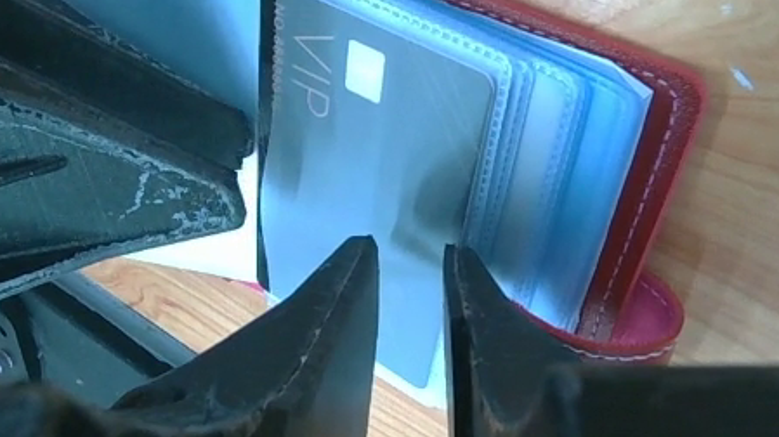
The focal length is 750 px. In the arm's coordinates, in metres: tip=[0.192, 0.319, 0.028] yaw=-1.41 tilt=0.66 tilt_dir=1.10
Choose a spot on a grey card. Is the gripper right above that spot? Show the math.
Grey card: pixel (377, 113)
Going straight down, the gripper lands at: (428, 237)
Gap right in the picture ≈ -0.011 m
Gap up in the picture ≈ 0.025 m
Picture right, in the arm's axes = (cos(yaw), sin(yaw)) = (cos(-1.41), sin(-1.41)) = (0.160, -0.987)
Picture up, in the arm's axes = (-sin(yaw), cos(yaw)) = (0.987, 0.160)
Move = gap right × picture right + gap up × picture up = -0.011 × (0.160, -0.987) + 0.025 × (0.987, 0.160) = (0.023, 0.015) m
Target = tip + move = (0.192, 0.319) + (0.023, 0.015) = (0.215, 0.334) m
Distance to move = √(0.023² + 0.015²) = 0.027 m
Lined up (within 0.02 m)? 0.027 ≥ 0.02, so no
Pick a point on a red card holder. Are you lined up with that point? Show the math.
Red card holder: pixel (632, 316)
Going straight down, the gripper lands at: (428, 237)
Gap right in the picture ≈ 0.043 m
Gap up in the picture ≈ -0.005 m
Picture right, in the arm's axes = (cos(yaw), sin(yaw)) = (cos(-1.41), sin(-1.41)) = (0.160, -0.987)
Picture up, in the arm's axes = (-sin(yaw), cos(yaw)) = (0.987, 0.160)
Move = gap right × picture right + gap up × picture up = 0.043 × (0.160, -0.987) + (-0.005) × (0.987, 0.160) = (0.002, -0.043) m
Target = tip + move = (0.192, 0.319) + (0.002, -0.043) = (0.194, 0.276) m
Distance to move = √(0.002² + (-0.043)²) = 0.043 m
Lined up (within 0.02 m)? 0.043 ≥ 0.02, so no
